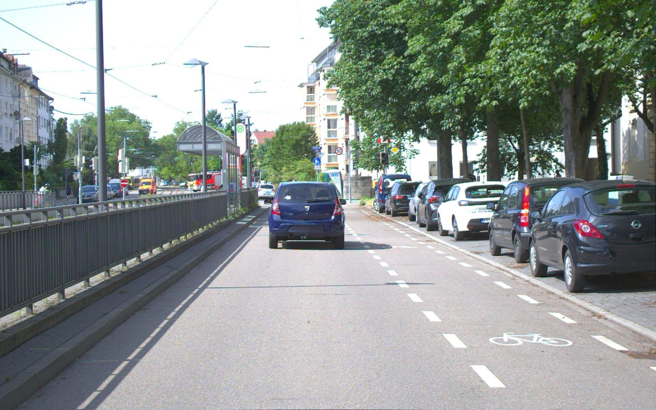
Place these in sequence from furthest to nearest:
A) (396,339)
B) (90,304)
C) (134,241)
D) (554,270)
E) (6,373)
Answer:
(554,270)
(134,241)
(90,304)
(396,339)
(6,373)

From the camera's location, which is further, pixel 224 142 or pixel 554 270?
pixel 224 142

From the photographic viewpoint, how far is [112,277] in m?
15.1

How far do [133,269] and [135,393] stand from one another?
785 centimetres

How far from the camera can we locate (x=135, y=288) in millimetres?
14809

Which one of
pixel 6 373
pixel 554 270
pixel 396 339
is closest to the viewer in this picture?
pixel 6 373

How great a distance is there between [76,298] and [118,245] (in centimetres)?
265

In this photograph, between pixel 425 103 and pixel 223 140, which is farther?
pixel 425 103

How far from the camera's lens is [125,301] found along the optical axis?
1333 cm

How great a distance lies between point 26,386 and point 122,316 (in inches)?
155

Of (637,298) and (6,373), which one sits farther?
(637,298)

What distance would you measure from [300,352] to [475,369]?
5.49 ft

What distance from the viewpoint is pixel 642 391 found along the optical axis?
29.0ft

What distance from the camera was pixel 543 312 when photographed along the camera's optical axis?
45.5 ft

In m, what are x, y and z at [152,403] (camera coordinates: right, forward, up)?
(-1.19, 8.05, -1.38)

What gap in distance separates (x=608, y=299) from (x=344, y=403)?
313 inches

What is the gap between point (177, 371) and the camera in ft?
30.8

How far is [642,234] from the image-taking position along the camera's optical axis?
1527 centimetres

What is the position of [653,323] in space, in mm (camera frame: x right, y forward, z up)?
(3568, 12741, -1322)

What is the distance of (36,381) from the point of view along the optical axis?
26.5 feet

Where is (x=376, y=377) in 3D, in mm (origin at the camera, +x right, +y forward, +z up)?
(393, 9147, -1368)

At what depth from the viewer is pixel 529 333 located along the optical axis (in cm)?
1199

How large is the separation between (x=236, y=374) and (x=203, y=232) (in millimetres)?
16993
